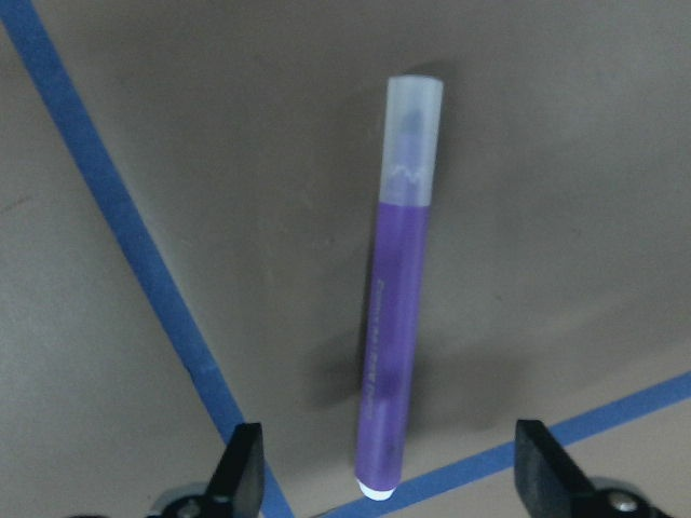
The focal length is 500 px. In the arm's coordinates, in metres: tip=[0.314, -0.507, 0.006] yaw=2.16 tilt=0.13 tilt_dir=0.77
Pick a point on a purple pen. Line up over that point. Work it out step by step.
Purple pen: at (394, 314)
Going straight down, the gripper lands at: (384, 424)
Offset right in the picture ~ 0.004 m
Offset up in the picture ~ 0.040 m
Picture right, in the arm's axes = (cos(yaw), sin(yaw)) = (cos(2.16), sin(2.16)) = (-0.556, 0.831)
Picture up, in the arm's axes = (-sin(yaw), cos(yaw)) = (-0.831, -0.556)
Move = offset right * picture right + offset up * picture up = 0.004 * (-0.556, 0.831) + 0.040 * (-0.831, -0.556) = (-0.035, -0.019) m
New position = tip + move = (0.314, -0.507) + (-0.035, -0.019) = (0.279, -0.526) m
Distance to move = sqrt((-0.035)**2 + (-0.019)**2) = 0.040 m
Already lined up (within 0.02 m)? 0.040 >= 0.02, so no
